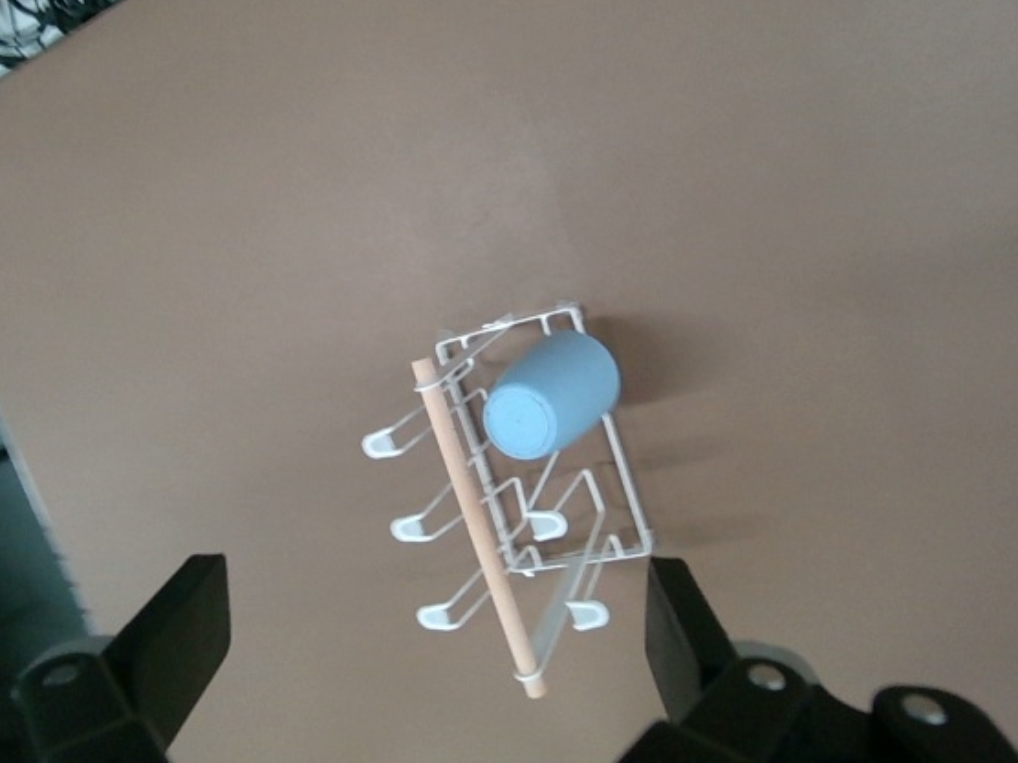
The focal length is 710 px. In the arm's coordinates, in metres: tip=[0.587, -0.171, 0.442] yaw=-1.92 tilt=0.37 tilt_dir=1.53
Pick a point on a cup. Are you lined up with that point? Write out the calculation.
Cup: at (550, 399)
Going straight down, the gripper lands at: (658, 305)
Gap right in the picture ~ -0.050 m
Gap up in the picture ~ -0.039 m
Picture right, in the arm's axes = (cos(yaw), sin(yaw)) = (cos(-1.92), sin(-1.92)) = (-0.342, -0.940)
Picture up, in the arm's axes = (-sin(yaw), cos(yaw)) = (0.940, -0.342)
Move = gap right * picture right + gap up * picture up = -0.050 * (-0.342, -0.940) + (-0.039) * (0.940, -0.342) = (-0.020, 0.060) m
New position = tip + move = (0.587, -0.171) + (-0.020, 0.060) = (0.567, -0.111) m
Length of the move = sqrt((-0.020)**2 + 0.060**2) = 0.063 m
Lined up (within 0.02 m)? 0.063 >= 0.02, so no
